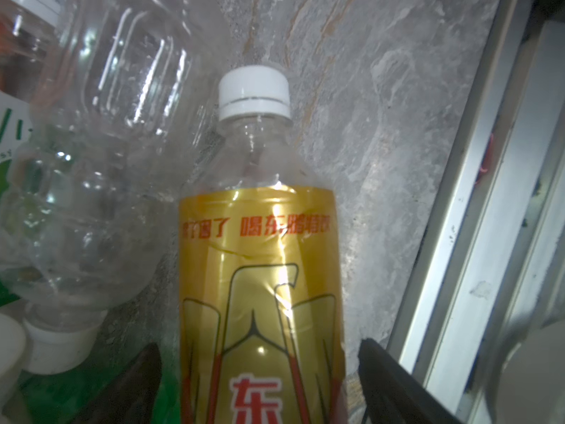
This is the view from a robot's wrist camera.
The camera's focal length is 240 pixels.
Question: How far off is pixel [384, 38] from whoever took this picture (cm)? Round it.
Answer: 14cm

Question: How far off is pixel [87, 351] from whoever took this picture (cm)? Round it.
Answer: 10cm

Question: How far off is pixel [326, 178] from whoever took this picture (cm)? Round it.
Answer: 14cm

Question: How far off is pixel [157, 329] from whoever took this picture (cm)? Round it.
Answer: 14cm

Question: How far off is pixel [303, 285] from whoever took this picture (cm)? Round it.
Answer: 7cm

Question: How far off is pixel [471, 264] from whoever took this picture (cm)? Round it.
Answer: 14cm

Question: Let me know the depth of pixel [53, 182]. Measure in cm. Round it.
Answer: 8cm

Question: Give an estimate of the distance between pixel [326, 178] and pixel [157, 329]. Measure in cm. Round it.
Answer: 13cm

